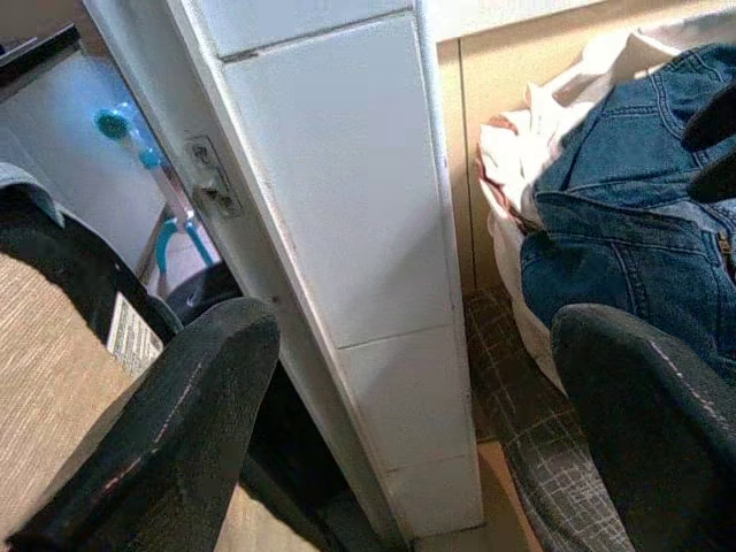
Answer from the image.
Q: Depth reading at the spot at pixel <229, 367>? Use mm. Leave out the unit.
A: 77
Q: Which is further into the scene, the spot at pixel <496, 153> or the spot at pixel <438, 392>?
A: spot at pixel <438, 392>
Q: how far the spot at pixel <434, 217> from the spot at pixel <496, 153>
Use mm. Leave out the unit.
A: 76
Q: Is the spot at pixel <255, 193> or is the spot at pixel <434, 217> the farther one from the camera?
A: spot at pixel <434, 217>
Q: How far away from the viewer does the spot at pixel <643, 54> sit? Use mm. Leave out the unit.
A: 418
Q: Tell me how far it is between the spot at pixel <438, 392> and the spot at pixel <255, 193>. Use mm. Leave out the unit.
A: 329
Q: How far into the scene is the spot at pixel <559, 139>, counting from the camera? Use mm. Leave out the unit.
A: 386
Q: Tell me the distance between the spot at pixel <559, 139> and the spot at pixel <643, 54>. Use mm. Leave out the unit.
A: 130
